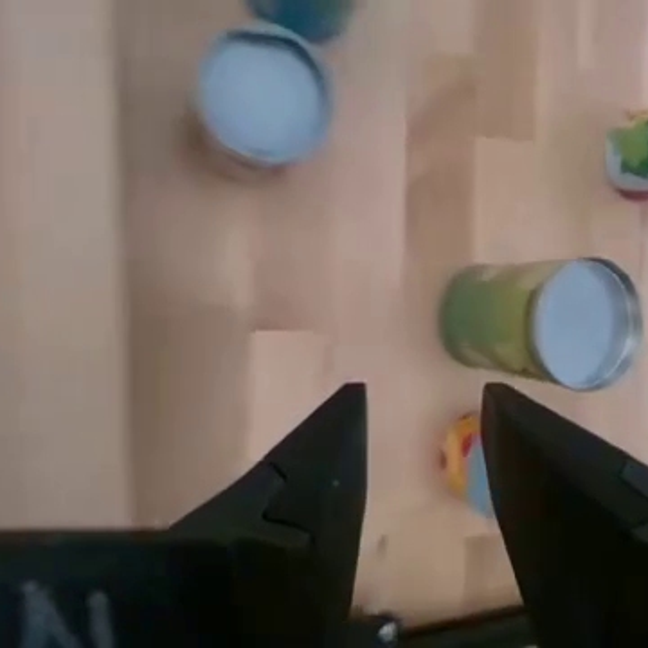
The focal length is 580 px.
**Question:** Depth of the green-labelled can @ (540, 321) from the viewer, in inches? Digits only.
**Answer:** 10.9

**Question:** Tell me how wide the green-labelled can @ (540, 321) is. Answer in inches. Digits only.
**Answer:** 2.3

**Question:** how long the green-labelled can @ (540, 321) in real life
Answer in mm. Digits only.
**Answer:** 114

